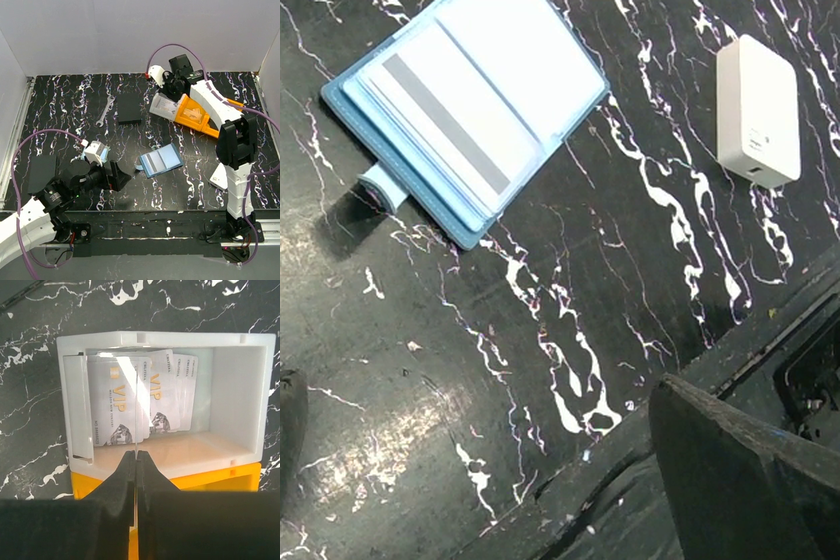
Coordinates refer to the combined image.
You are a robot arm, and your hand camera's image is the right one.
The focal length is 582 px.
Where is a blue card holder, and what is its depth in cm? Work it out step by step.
Location: (464, 104)
Edge pixels: (405, 26), (527, 182)
Size in pixels = √((527 - 405)² + (182 - 26)²) = 198 px
Physical size ≈ 10.1 cm
Depth = focal length × physical size / size in pixels = 582 × 10.1 / 198 = 29.7 cm
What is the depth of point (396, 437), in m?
0.267
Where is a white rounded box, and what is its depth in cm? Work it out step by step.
Location: (759, 112)
Edge pixels: (754, 38), (760, 185)
Size in pixels = √((760 - 754)² + (185 - 38)²) = 147 px
Physical size ≈ 11.3 cm
Depth = focal length × physical size / size in pixels = 582 × 11.3 / 147 = 44.7 cm
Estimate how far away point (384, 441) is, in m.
0.264
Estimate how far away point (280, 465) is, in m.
0.131
